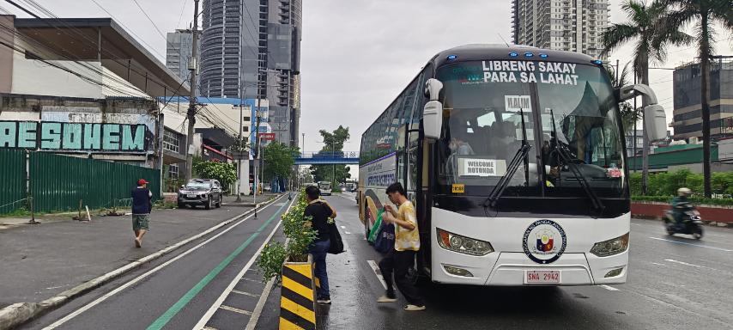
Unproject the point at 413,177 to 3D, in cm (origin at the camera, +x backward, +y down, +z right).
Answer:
(-838, 19, 73)

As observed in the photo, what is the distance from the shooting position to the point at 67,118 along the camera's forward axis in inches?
1287

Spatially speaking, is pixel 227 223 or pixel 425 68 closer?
pixel 425 68

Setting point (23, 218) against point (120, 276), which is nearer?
point (120, 276)

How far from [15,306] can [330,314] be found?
4041 millimetres

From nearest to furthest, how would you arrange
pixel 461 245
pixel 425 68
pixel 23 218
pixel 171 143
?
pixel 461 245 → pixel 425 68 → pixel 23 218 → pixel 171 143

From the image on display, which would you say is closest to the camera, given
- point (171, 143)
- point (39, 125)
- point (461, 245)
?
point (461, 245)

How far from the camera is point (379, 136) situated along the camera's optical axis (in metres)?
14.2

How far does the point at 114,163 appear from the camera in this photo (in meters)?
27.1

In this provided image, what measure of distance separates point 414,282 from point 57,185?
18.7m

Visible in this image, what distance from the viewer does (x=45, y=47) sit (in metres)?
40.6

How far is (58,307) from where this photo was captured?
7.71 m

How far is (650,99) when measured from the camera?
7078 mm

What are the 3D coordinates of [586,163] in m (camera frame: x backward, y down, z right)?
(-6.92, -0.02, 2.82)

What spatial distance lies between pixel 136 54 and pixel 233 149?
32.0m

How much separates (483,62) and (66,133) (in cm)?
3200

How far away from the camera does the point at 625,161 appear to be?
7086 millimetres

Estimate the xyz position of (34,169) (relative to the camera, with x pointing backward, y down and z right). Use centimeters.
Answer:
(-2039, 18, -1254)

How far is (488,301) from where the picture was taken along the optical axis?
8109 millimetres

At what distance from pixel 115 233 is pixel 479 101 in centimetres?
1337

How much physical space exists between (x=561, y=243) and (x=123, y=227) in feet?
51.9

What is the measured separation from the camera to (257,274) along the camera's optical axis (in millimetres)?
10156

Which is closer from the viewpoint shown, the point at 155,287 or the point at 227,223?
the point at 155,287
